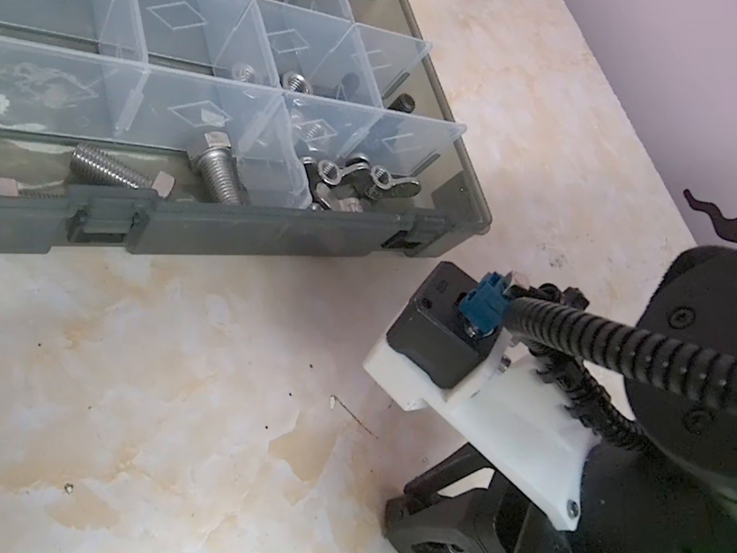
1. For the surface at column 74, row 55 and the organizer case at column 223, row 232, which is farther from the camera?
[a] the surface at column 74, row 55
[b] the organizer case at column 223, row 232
b
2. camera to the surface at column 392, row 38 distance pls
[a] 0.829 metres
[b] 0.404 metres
b
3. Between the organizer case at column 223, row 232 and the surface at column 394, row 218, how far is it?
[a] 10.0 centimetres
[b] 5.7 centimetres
a
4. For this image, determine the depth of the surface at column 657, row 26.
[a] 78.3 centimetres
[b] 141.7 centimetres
a
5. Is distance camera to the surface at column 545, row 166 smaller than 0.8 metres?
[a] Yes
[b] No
a
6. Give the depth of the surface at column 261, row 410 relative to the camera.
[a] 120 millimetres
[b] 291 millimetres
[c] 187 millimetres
b
